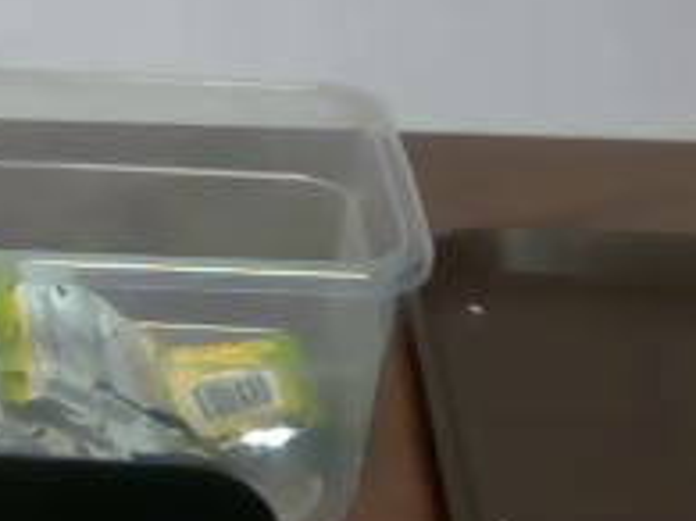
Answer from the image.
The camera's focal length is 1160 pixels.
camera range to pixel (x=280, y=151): 40.7 centimeters.
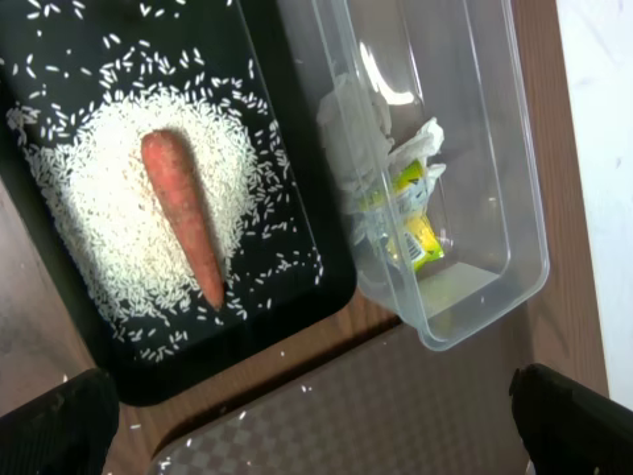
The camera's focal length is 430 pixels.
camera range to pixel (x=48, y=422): 7.3 centimeters.
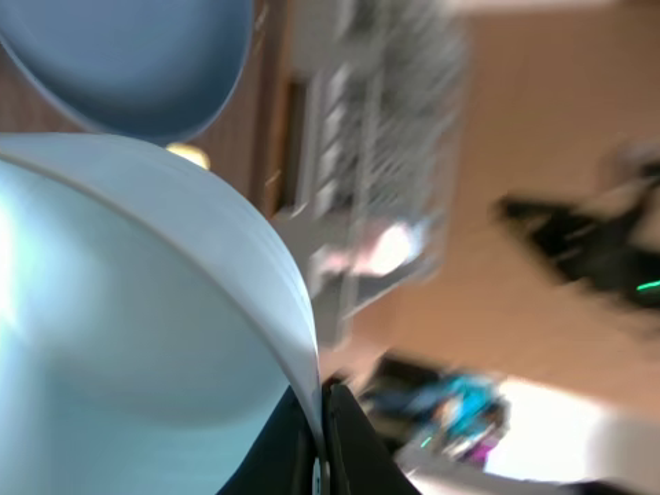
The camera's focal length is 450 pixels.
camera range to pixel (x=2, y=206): 12.1 centimeters.
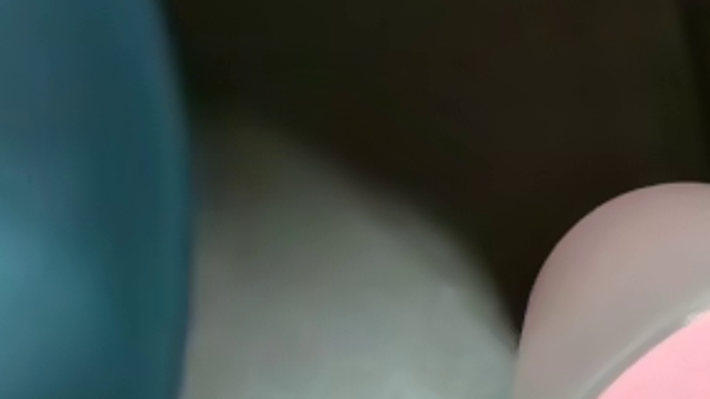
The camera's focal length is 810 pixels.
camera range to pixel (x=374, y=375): 15.7 centimeters.
